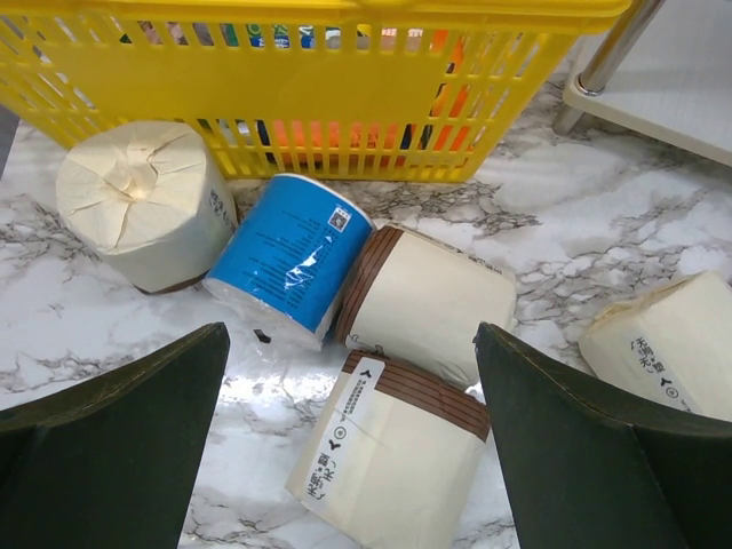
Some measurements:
By my estimate, the surface at (316,87) is 311 mm from the camera.
Along the camera's viewing axis, the upright cream roll at (140,206) is 322 mm out.
The distance from the surface at (263,125) to the upright cream roll at (140,206) is 117 mm.
The camera depth at the surface at (49,430) is 69 mm.
The depth of the surface at (278,42) is 279 mm.
Of the surface at (263,125) and the surface at (532,380), the one nearer the lens is the surface at (532,380).
Seen from the camera, the surface at (361,108) lies at a depth of 335 mm.
From where the picture was taken, the surface at (617,228) is about 457 mm away.
